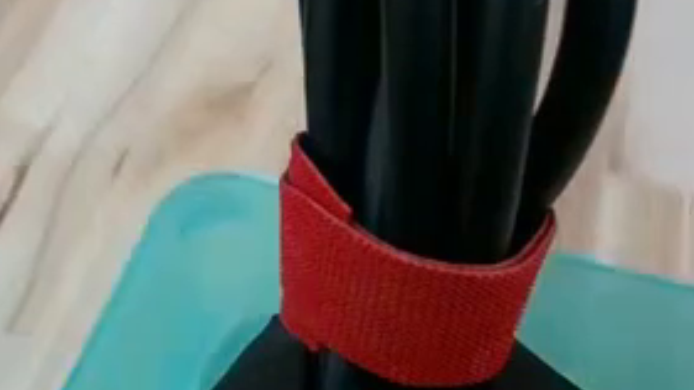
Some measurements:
Seen from the camera, the point at 586,307 lies at a depth of 10.3 inches.
Seen from the camera, the point at 72,55 lies at a depth of 13.2 inches.
Seen from the camera, the point at 616,164 lies at a depth of 11.6 inches.
Seen from the camera, the point at 364,366 lies at a depth of 2.9 inches.
Seen from the camera, the point at 245,159 lies at a depth of 11.9 inches.
Seen from the camera, the point at 334,203 lies at a depth of 2.9 inches.
